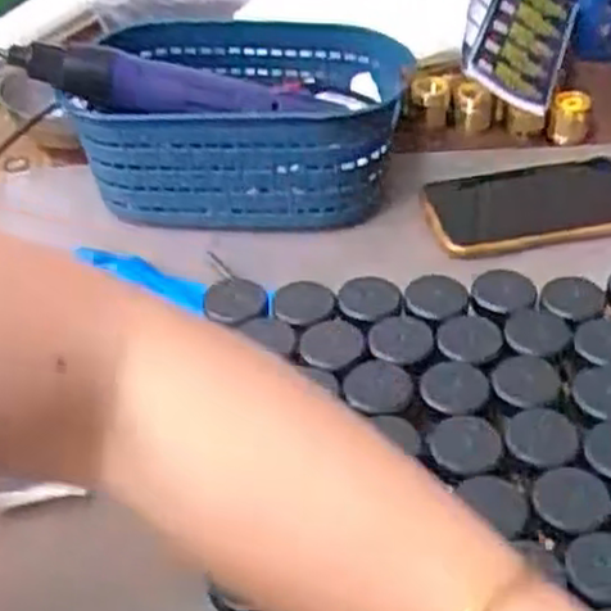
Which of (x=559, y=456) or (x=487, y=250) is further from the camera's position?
(x=487, y=250)

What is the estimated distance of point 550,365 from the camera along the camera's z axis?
450 millimetres

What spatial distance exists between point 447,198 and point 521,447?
318mm

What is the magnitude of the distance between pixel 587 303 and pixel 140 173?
0.980ft

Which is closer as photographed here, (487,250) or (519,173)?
(487,250)

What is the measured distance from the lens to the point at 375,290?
0.494m

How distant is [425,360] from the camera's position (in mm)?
461

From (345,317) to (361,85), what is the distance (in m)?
0.264

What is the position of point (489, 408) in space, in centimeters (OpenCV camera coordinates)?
(8.7, 4.9, 43.3)

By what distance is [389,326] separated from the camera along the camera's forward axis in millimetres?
476

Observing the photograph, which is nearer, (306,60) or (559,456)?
(559,456)

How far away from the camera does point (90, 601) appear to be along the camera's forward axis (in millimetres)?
434

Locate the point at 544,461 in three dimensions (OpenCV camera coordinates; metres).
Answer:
(0.109, 0.071, 0.412)

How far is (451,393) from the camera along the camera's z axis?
0.443 metres

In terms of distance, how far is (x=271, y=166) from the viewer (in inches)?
23.74

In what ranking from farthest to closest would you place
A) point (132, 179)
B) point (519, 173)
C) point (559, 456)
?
point (519, 173)
point (132, 179)
point (559, 456)

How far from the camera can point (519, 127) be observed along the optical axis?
691 mm

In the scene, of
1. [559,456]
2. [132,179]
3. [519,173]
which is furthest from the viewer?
[519,173]

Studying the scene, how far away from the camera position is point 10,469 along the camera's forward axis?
0.282 metres

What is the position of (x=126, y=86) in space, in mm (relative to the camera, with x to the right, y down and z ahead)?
(-119, -145, 629)

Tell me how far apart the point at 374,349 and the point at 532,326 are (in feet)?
0.268

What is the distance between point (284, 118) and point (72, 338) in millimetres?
330

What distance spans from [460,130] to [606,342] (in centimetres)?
30.0
